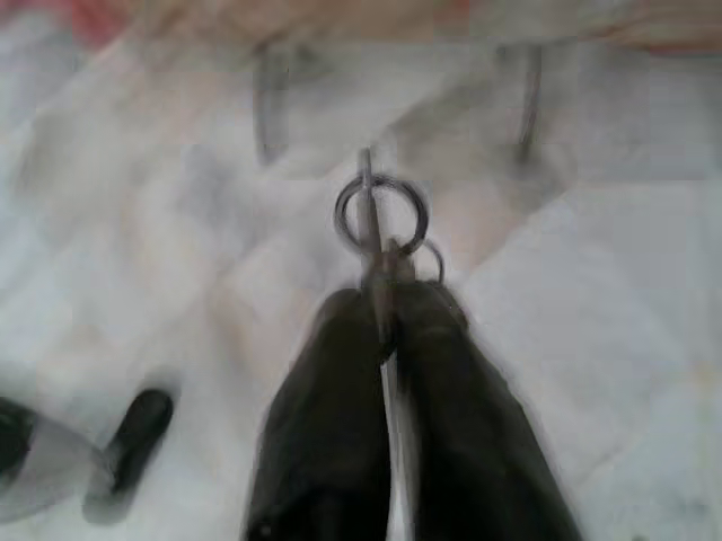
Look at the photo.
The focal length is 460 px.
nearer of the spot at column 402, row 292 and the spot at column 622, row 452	the spot at column 402, row 292
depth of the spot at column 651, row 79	88.6cm
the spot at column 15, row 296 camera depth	83.6cm
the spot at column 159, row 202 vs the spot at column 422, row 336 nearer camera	the spot at column 422, row 336
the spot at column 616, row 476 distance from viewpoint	62.3cm
